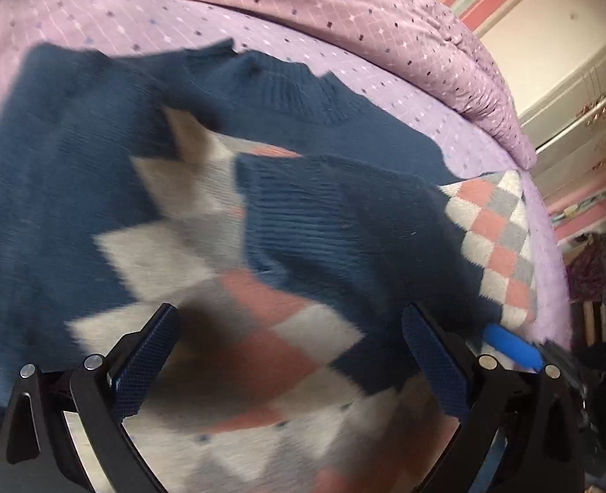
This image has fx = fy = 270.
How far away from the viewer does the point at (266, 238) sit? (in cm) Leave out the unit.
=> 13.8
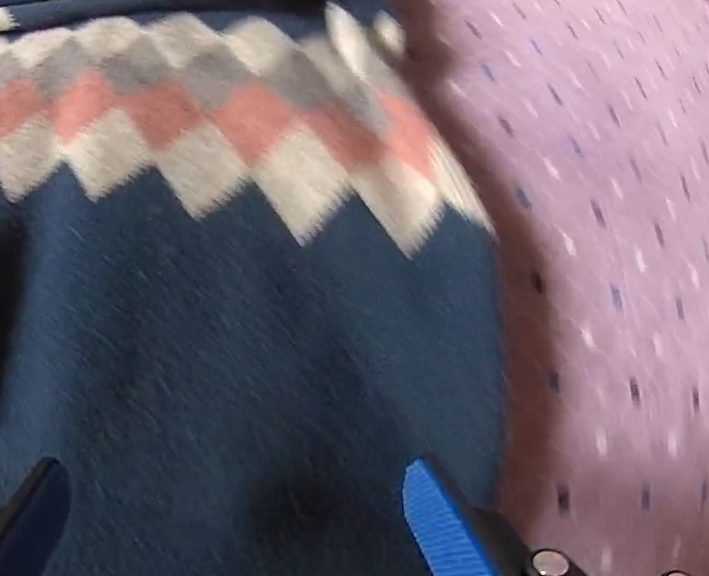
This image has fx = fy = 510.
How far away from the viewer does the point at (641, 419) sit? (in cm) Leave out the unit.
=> 21.0
